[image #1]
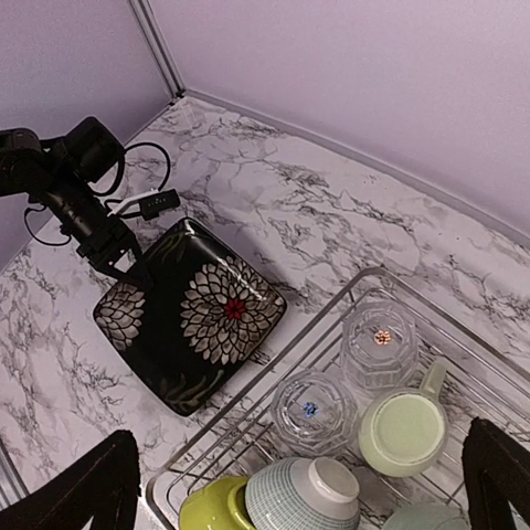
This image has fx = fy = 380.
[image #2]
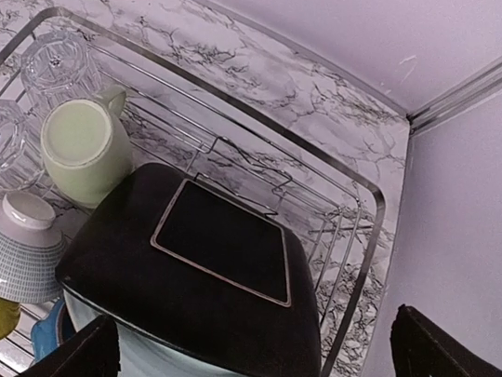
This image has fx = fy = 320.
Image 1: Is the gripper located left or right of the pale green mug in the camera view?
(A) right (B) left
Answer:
(B)
